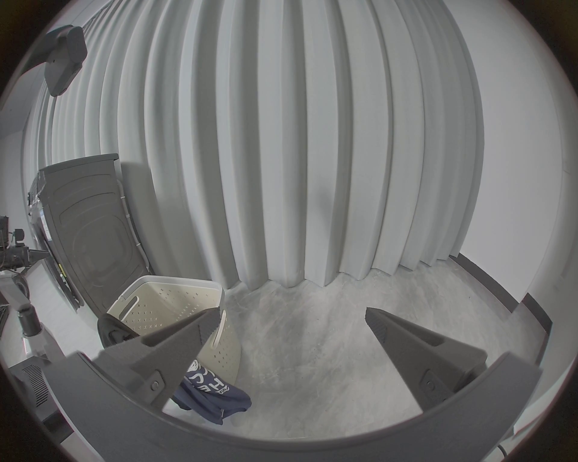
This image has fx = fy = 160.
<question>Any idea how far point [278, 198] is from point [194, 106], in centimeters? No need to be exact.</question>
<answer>They're about 53 cm apart.</answer>
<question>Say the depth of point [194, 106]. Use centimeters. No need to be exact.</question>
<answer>About 46 cm from the camera.</answer>
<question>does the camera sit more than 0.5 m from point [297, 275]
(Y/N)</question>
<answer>Y</answer>
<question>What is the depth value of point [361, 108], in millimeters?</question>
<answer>The camera is 560 mm from point [361, 108].</answer>
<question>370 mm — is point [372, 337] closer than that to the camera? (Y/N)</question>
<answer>N</answer>
